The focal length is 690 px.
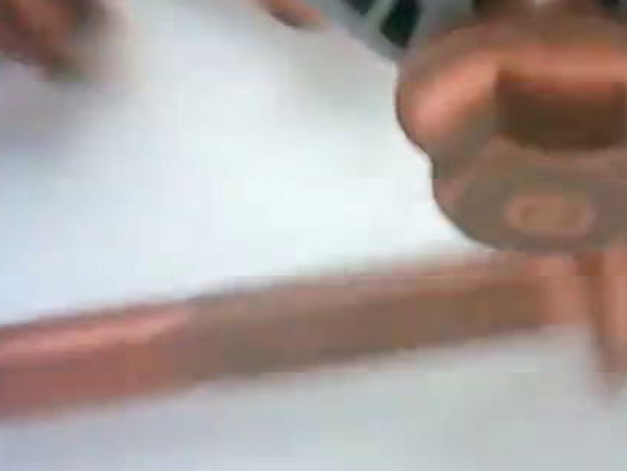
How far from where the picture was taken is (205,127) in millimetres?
154

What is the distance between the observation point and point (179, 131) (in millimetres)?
155

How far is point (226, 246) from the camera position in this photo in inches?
6.54

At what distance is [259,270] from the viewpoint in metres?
0.17

